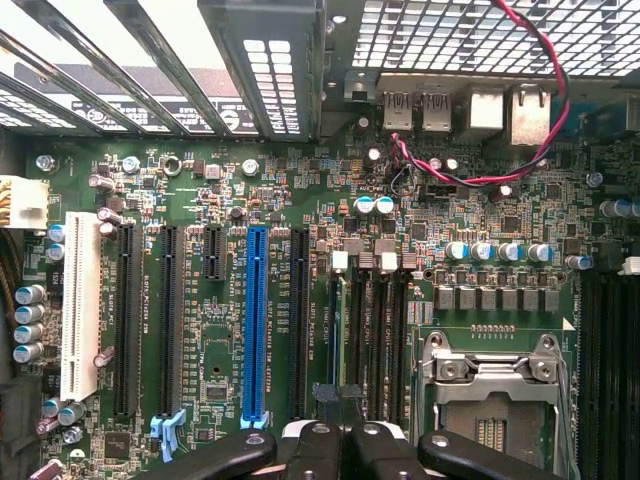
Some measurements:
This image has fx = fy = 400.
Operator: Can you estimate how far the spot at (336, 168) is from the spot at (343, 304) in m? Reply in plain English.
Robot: About 0.07 m.
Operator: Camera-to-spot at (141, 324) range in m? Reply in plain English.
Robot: It's 0.19 m away.
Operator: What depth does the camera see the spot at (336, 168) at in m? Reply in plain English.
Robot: It's 0.20 m away.
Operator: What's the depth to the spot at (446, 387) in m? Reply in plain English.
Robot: Its depth is about 0.19 m.
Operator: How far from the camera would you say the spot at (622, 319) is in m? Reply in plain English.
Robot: About 0.19 m from the camera.
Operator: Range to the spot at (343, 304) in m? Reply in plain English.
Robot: It's roughly 0.19 m from the lens.
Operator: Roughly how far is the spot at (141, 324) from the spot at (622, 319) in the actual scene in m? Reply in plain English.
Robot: It comes to 0.24 m.
